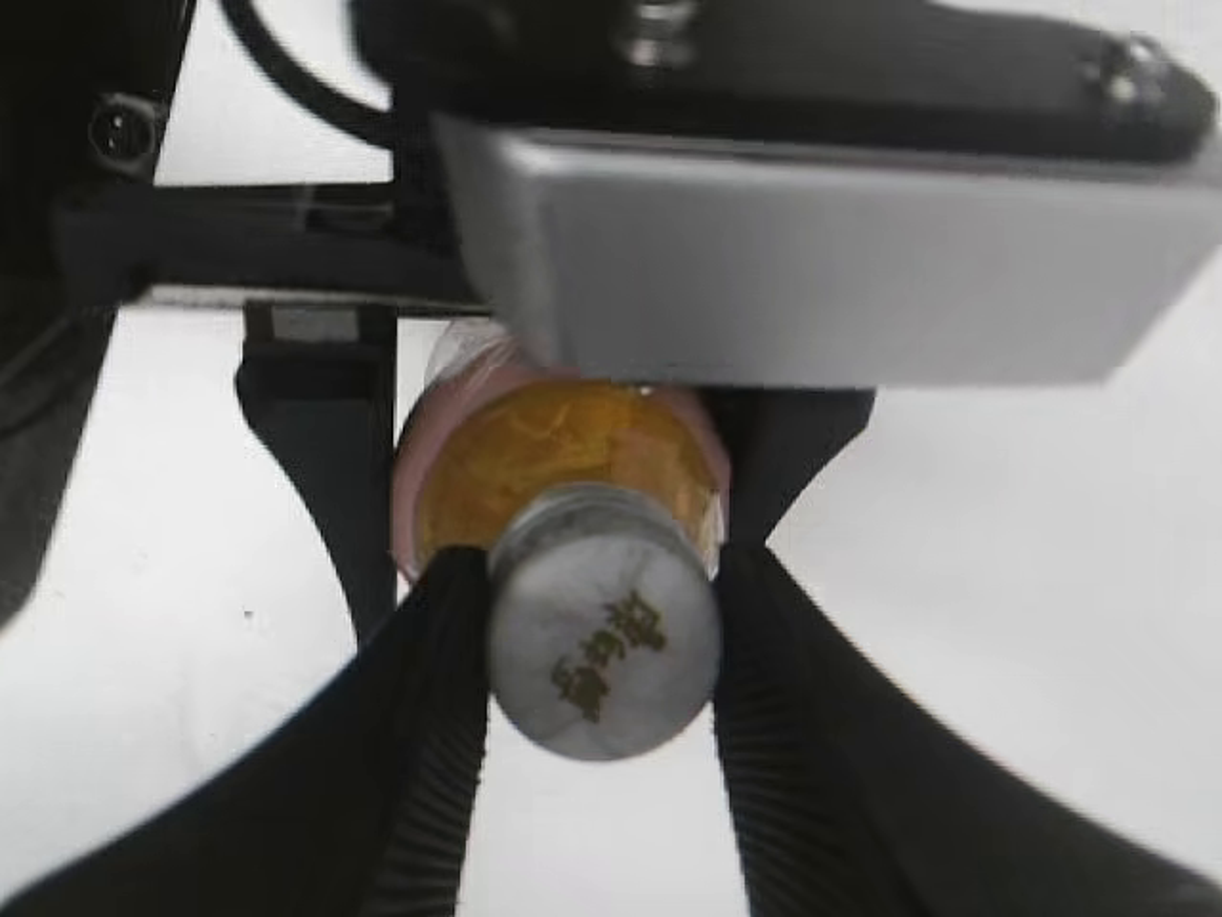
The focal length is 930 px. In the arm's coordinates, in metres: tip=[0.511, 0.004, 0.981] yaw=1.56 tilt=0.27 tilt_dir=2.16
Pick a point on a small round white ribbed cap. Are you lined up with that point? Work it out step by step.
Small round white ribbed cap: pixel (602, 646)
Going straight down, the gripper lands at: (606, 620)
Error right in the image ≈ -0.003 m
Error up in the image ≈ 0.002 m
Image right, in the arm's axes = (cos(yaw), sin(yaw)) = (cos(1.56), sin(1.56)) = (0.011, 1.000)
Image up, in the arm's axes = (-sin(yaw), cos(yaw)) = (-1.000, 0.011)
Move = error right * image right + error up * image up = -0.003 * (0.011, 1.000) + 0.002 * (-1.000, 0.011) = (-0.002, -0.003) m
Goal = tip + move = (0.511, 0.004) + (-0.002, -0.003) = (0.509, 0.001) m
Distance to move = sqrt((-0.002)^2 + (-0.003)^2) = 0.004 m
Lined up (within 0.02 m)? 0.004 < 0.02, so yes
